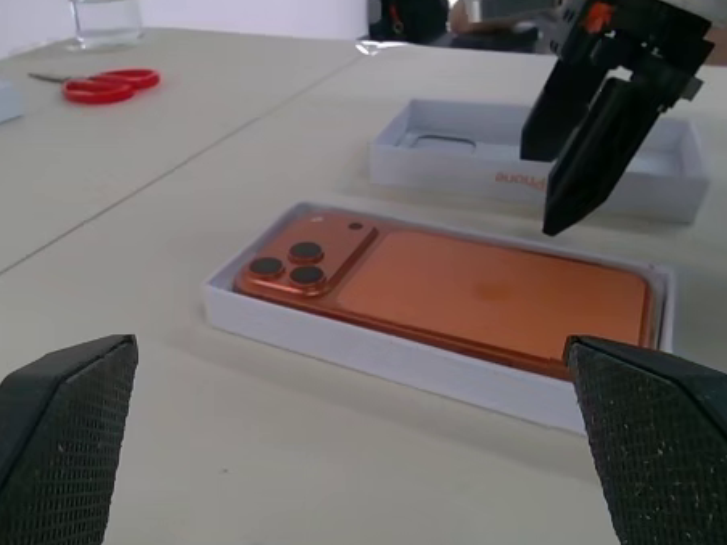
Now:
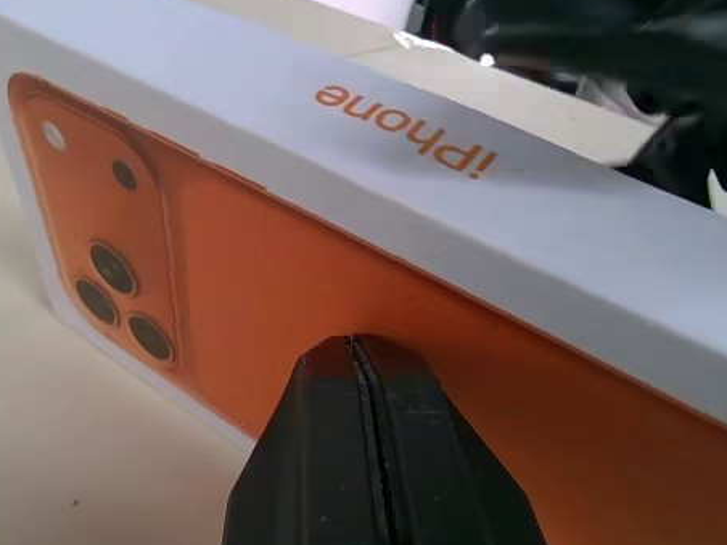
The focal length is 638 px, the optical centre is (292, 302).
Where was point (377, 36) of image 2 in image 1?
[342, 50]
